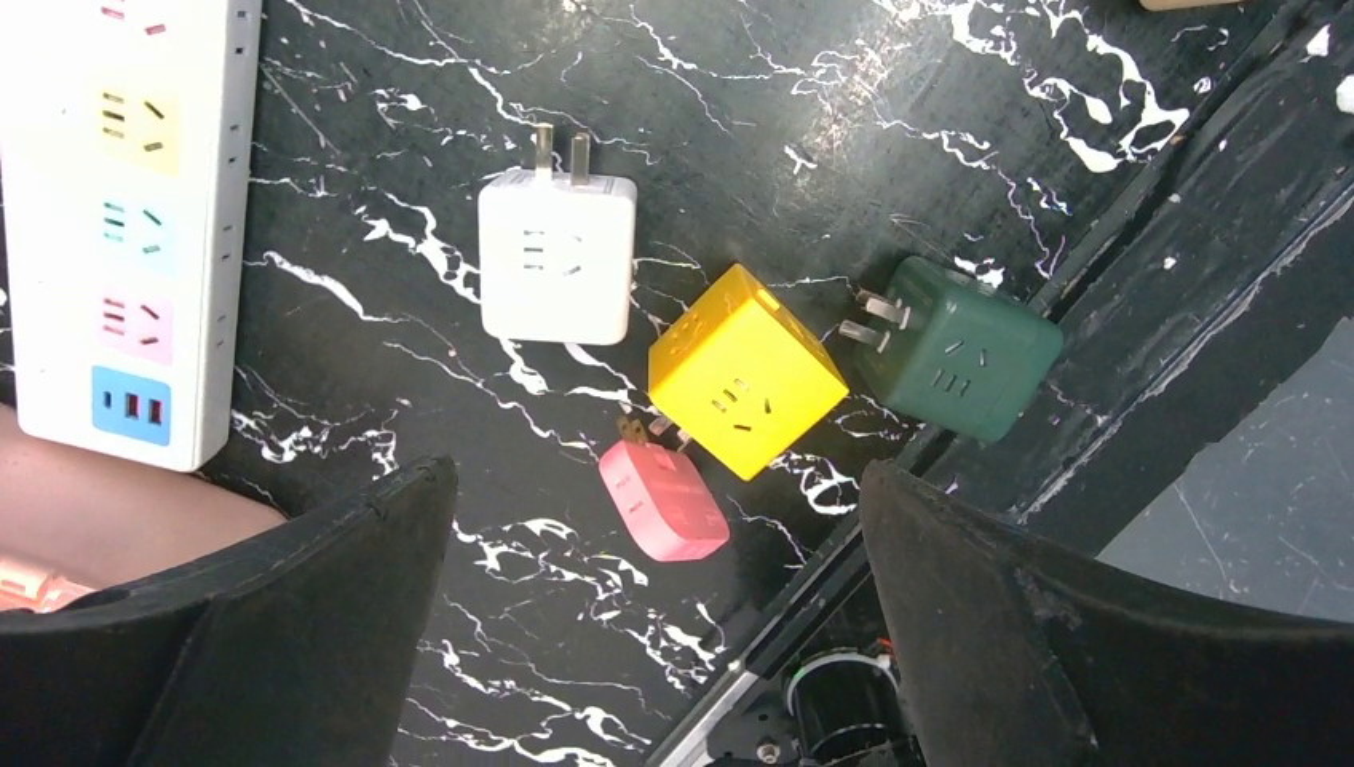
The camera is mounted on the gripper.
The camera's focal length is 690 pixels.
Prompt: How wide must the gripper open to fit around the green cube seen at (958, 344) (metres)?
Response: roughly 0.074 m

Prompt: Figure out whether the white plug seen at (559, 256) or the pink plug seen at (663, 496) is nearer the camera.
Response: The white plug, I think.

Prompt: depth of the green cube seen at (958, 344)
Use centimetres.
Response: The camera is 27.3 cm from the green cube seen at (958, 344).

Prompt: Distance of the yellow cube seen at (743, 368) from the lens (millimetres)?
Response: I'd say 273 mm.

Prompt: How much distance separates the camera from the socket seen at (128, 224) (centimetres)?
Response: I'd estimate 27.3 cm.

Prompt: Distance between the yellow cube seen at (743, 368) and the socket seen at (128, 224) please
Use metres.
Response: Roughly 0.252 m in a straight line.

